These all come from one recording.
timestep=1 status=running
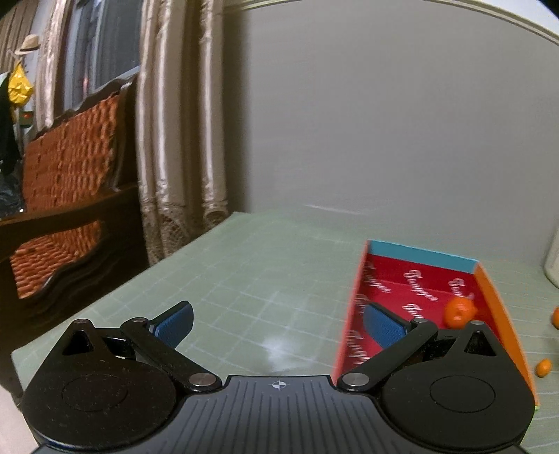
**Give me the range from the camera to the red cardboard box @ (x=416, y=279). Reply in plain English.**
Measured from the camera, the red cardboard box @ (x=416, y=279) is 31.4 cm away.

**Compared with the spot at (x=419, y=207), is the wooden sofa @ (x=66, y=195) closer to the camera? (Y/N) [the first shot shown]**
N

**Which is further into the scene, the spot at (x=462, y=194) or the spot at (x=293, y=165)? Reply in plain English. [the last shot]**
Of the spot at (x=462, y=194) and the spot at (x=293, y=165), the one farther from the camera is the spot at (x=293, y=165).

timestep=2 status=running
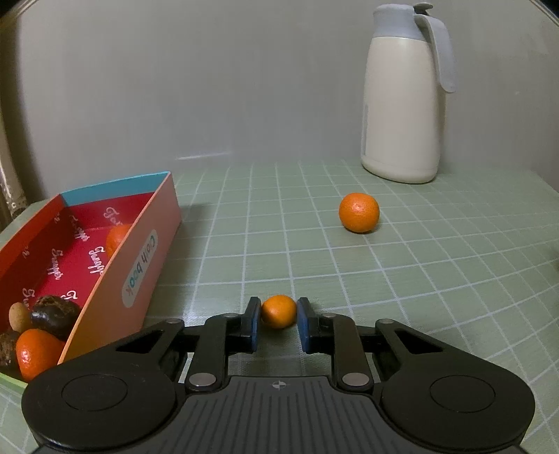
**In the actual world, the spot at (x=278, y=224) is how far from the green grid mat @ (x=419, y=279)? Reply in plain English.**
The real-world distance between the spot at (x=278, y=224) and the green grid mat @ (x=419, y=279) is approximately 14.3 cm.

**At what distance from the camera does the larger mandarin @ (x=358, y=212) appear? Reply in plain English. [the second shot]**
The camera depth at the larger mandarin @ (x=358, y=212) is 22.3 cm.

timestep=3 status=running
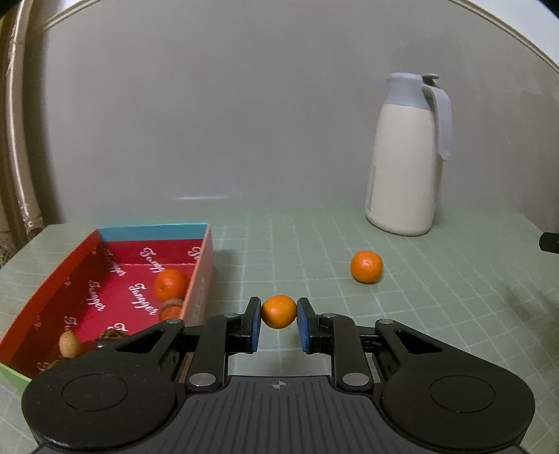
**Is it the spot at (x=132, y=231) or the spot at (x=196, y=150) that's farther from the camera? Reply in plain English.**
Ranking the spot at (x=132, y=231) and the spot at (x=196, y=150) by depth, the farther comes out as the spot at (x=196, y=150).

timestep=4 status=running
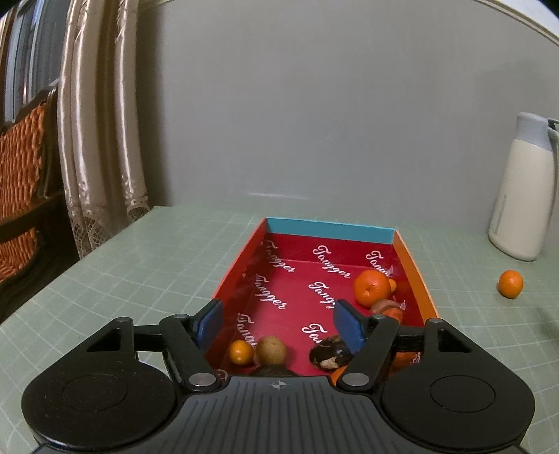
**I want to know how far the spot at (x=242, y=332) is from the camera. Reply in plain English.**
The distance from the camera to the spot at (x=242, y=332) is 21.9 cm.

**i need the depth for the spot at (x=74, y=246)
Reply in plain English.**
Looking through the camera, the spot at (x=74, y=246) is about 52.8 cm away.

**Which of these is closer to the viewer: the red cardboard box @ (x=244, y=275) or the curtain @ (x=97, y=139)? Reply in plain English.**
Between the red cardboard box @ (x=244, y=275) and the curtain @ (x=97, y=139), the one more in the foreground is the red cardboard box.

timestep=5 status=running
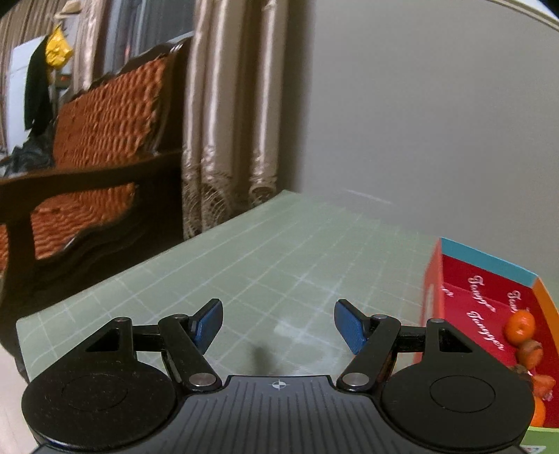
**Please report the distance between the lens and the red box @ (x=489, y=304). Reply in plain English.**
From the viewpoint of this photo, the red box @ (x=489, y=304) is 24.1 cm away.

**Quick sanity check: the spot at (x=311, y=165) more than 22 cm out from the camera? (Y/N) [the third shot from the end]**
Y

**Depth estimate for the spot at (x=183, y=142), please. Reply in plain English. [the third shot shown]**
Seen from the camera, the spot at (x=183, y=142) lies at a depth of 44.0 cm.

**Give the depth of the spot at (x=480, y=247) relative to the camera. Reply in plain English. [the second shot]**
In camera coordinates, the spot at (x=480, y=247) has a depth of 21.1 cm.

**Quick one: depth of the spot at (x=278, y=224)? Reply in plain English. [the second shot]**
The spot at (x=278, y=224) appears at a camera distance of 25.8 cm.

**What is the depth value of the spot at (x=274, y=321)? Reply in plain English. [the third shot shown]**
The camera depth at the spot at (x=274, y=321) is 13.1 cm.

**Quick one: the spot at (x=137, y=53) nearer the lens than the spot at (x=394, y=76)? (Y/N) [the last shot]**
N

